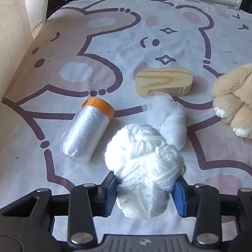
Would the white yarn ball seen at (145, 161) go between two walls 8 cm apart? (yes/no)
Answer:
yes
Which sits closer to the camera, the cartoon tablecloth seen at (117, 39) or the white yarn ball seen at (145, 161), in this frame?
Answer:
the white yarn ball
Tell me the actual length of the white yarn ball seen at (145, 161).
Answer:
around 6.6 cm
